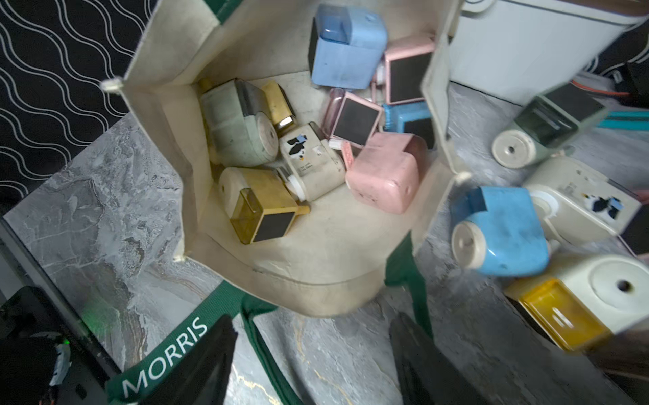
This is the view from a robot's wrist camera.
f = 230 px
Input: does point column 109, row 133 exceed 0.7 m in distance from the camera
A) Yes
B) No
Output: B
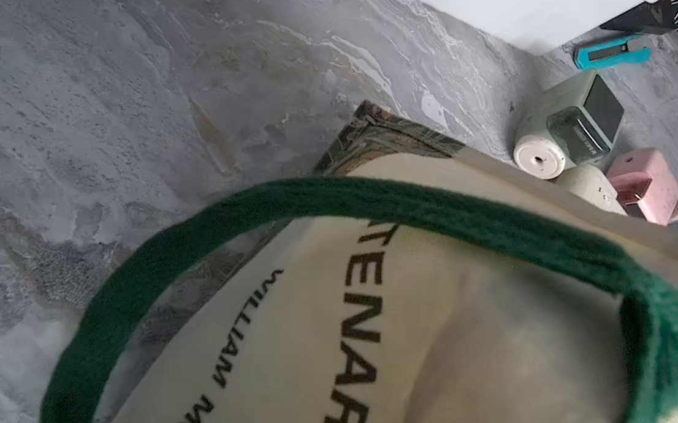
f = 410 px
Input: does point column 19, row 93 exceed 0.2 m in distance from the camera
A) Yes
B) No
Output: A
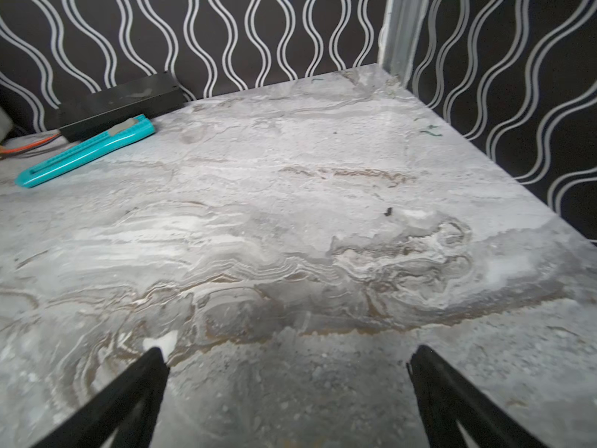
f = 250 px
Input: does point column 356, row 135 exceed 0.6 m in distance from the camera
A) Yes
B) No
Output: B
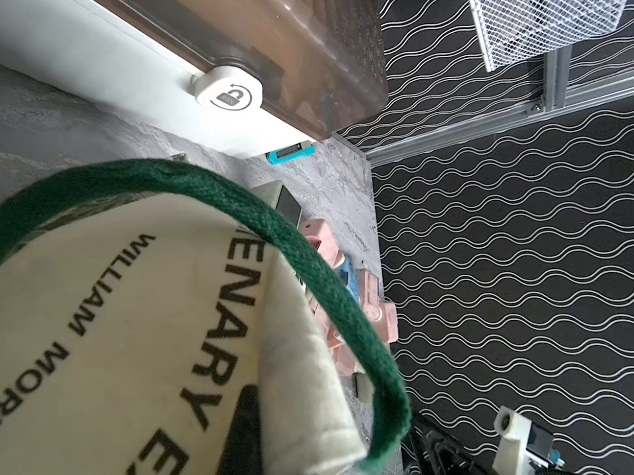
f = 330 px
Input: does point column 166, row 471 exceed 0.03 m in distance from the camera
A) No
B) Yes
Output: B
